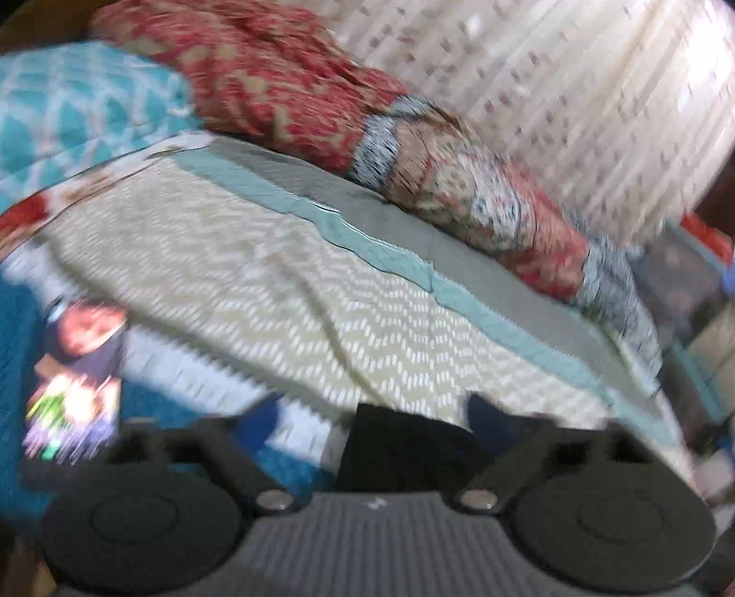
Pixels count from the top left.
Estimate the distance from the camera to the point at <129, 155>.
=> roughly 14.9 in
Is the point at <255, 561> in excess of 1 in from the lens? (Y/N)
=> Y
What's the depth to the point at <466, 45>?
=> roughly 37.9 in
